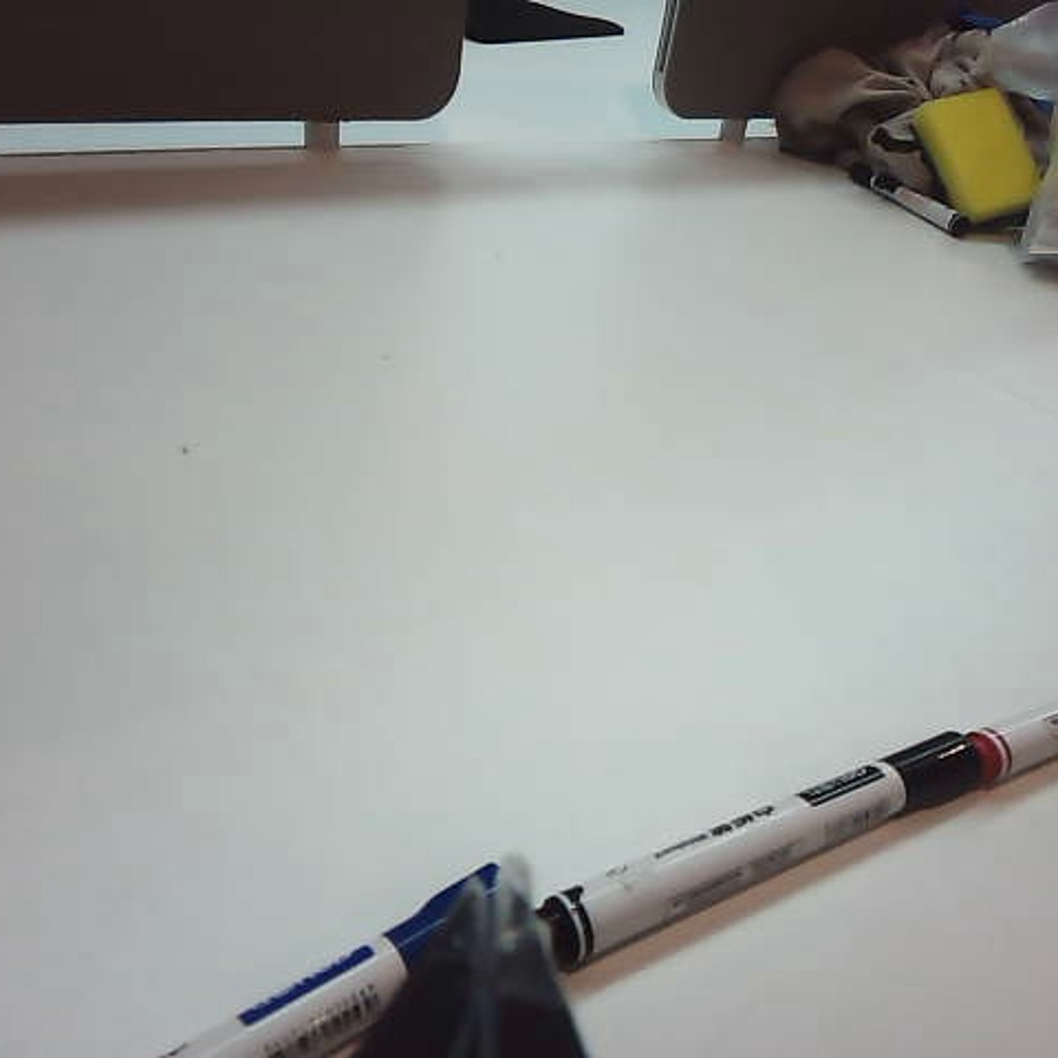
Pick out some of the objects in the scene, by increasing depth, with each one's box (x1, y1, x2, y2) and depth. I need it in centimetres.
blue marker: [161, 862, 498, 1058]; 20.4 cm
yellow sponge: [915, 88, 1038, 223]; 79.9 cm
black marker: [849, 161, 970, 236]; 80.4 cm
brown cloth: [774, 26, 990, 194]; 87.2 cm

